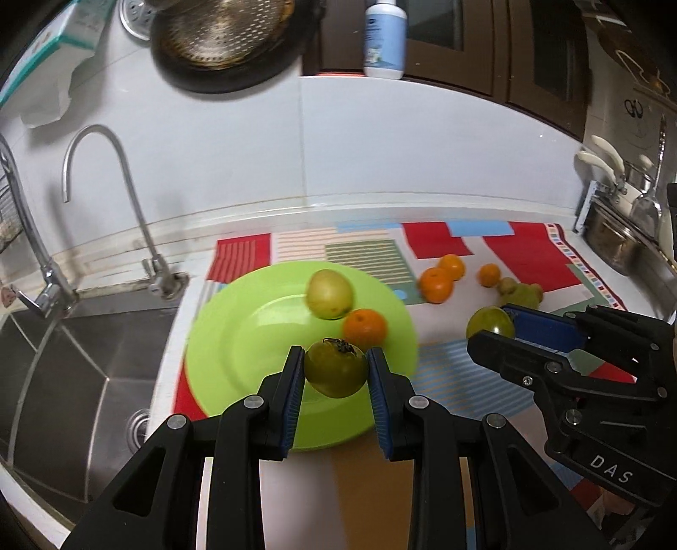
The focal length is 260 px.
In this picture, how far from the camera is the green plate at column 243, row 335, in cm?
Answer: It's roughly 25.1 cm from the lens.
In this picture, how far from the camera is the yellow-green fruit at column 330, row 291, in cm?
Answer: It's roughly 24.5 cm from the lens.
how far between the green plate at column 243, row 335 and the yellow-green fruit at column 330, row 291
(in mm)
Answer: Close to 100 mm.
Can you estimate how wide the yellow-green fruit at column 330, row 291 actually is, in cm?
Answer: That'd be about 4.7 cm.
